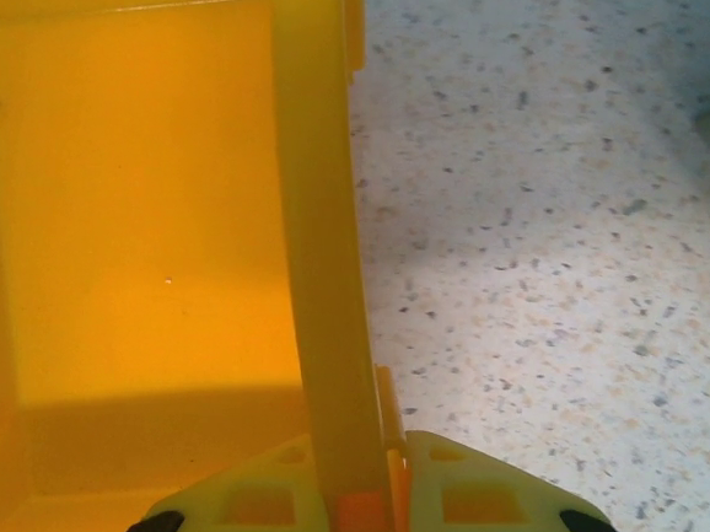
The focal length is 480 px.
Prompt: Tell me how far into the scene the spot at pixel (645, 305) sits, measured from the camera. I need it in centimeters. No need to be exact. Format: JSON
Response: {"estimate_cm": 14}

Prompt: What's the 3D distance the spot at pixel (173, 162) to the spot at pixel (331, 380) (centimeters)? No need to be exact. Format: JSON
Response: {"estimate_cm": 11}

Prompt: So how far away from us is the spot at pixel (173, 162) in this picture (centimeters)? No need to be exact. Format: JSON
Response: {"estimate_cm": 14}

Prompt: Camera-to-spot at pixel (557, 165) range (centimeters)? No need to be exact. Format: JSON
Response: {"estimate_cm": 14}

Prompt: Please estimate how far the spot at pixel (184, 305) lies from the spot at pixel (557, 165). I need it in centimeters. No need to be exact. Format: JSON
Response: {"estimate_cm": 12}

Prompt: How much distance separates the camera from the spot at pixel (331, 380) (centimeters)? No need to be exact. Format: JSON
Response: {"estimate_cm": 6}

